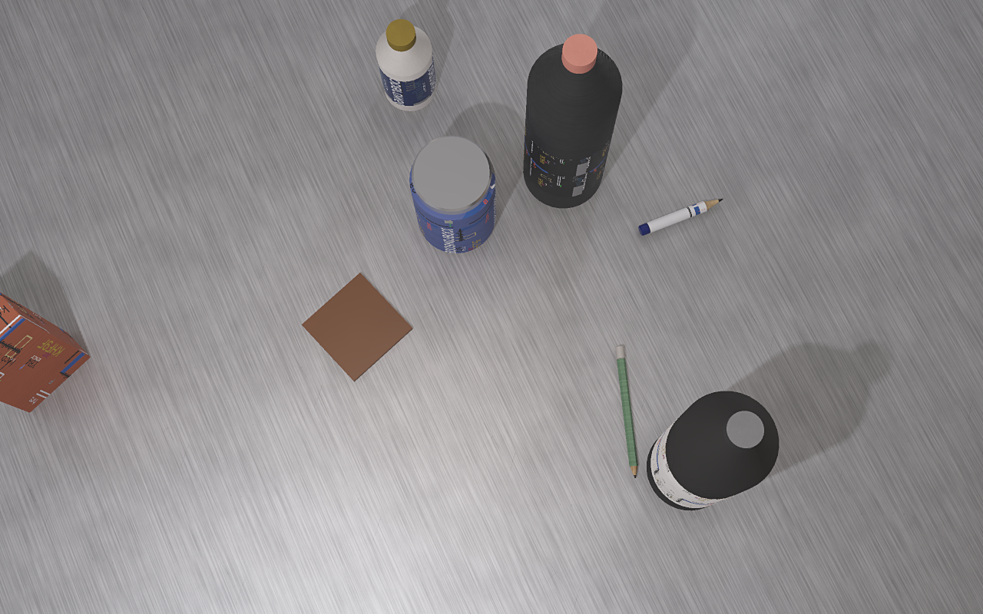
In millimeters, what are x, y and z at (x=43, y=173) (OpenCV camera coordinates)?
(-497, -148, 1374)

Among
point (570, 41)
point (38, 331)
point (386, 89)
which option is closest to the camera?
point (570, 41)

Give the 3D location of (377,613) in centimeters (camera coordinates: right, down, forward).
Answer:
(-11.6, 31.3, 126.4)

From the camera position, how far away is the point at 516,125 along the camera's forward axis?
1382mm

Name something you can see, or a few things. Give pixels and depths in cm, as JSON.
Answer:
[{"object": "tile", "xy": [357, 327], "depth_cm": 132.6}, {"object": "marker", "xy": [676, 216], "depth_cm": 134.4}]

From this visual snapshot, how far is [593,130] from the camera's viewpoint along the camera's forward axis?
1.139m

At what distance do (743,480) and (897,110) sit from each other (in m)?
0.553

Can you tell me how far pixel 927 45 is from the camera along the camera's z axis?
1.400m

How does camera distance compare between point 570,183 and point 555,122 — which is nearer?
point 555,122

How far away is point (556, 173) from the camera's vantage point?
125.0 cm

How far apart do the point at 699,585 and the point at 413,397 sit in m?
0.354

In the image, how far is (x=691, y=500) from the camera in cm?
117.6

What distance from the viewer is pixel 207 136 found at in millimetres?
1383

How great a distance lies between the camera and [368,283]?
1.337 m

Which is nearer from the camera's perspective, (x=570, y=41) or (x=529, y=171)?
(x=570, y=41)

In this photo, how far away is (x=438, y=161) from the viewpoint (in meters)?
1.217

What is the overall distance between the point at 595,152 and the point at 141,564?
62.5 centimetres

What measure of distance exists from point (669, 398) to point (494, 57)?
43.0 cm
